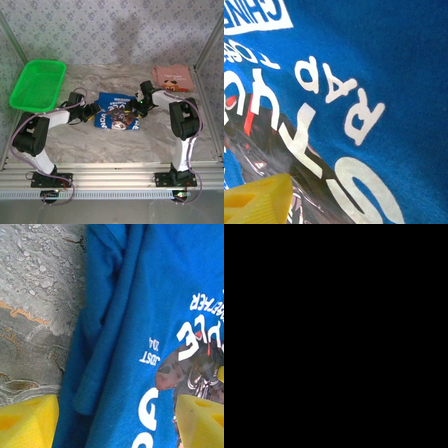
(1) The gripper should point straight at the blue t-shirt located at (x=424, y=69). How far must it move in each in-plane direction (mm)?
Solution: Right: 25 mm, then up: 58 mm
